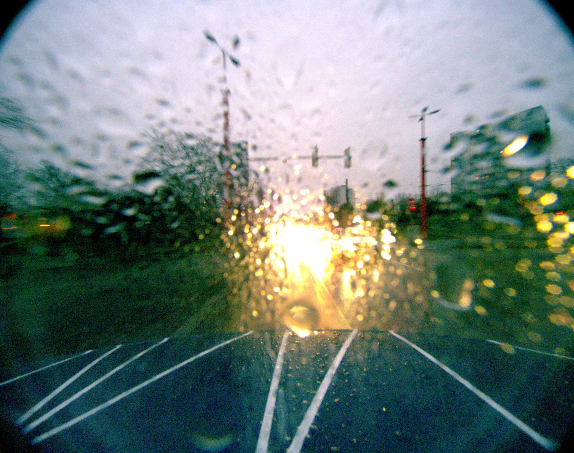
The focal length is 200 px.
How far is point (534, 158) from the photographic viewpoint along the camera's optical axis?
69.8 metres

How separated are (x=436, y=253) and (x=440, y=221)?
56589 millimetres

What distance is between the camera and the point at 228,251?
40.2ft

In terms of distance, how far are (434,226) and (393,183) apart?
1929 inches

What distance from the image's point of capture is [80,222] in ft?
60.8

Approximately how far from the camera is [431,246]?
14382 millimetres

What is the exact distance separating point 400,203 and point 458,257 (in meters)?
6.93

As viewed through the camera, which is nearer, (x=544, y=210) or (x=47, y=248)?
(x=47, y=248)

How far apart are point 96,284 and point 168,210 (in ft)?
58.7

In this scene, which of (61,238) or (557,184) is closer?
(61,238)

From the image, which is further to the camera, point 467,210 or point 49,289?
point 467,210

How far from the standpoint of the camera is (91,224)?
19942 millimetres

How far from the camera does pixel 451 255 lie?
10293 millimetres

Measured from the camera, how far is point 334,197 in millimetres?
43165

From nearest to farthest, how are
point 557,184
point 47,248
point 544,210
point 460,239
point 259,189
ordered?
point 47,248, point 460,239, point 259,189, point 544,210, point 557,184

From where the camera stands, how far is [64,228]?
16.4 metres

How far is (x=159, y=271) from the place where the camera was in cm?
841

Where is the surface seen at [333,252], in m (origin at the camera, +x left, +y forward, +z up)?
(-2.67, 11.98, -1.39)

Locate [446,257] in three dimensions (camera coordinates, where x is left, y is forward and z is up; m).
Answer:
(-7.62, 9.72, -1.37)

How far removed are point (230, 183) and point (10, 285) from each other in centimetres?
940

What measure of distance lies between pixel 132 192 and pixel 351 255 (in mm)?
21101

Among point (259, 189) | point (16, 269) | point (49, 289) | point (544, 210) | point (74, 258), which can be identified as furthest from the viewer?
point (544, 210)

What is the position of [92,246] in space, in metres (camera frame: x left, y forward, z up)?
(15.67, 16.10, -1.40)
